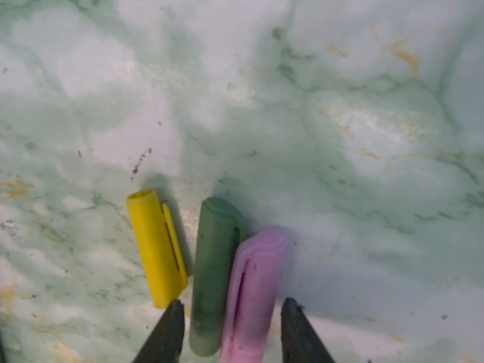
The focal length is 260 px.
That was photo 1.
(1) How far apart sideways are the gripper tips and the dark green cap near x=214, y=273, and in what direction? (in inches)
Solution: Left by 0.2 inches
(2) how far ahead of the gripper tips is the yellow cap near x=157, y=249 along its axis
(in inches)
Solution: About 0.4 inches
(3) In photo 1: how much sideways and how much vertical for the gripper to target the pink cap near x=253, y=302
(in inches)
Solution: Right by 0.3 inches, then up by 0.3 inches
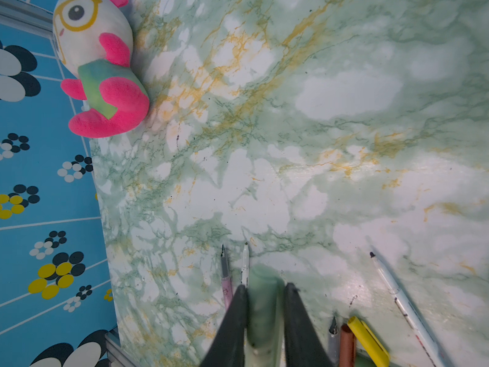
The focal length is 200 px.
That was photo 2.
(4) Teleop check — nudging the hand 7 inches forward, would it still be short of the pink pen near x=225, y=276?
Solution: No
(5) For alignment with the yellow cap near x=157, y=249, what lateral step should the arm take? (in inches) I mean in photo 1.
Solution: Left by 1.0 inches
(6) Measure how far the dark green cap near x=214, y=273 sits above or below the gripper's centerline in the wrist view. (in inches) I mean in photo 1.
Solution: Up by 0.5 inches
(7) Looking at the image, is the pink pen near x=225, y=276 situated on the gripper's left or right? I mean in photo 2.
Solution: Left
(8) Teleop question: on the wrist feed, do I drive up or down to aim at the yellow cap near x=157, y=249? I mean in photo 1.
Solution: Up
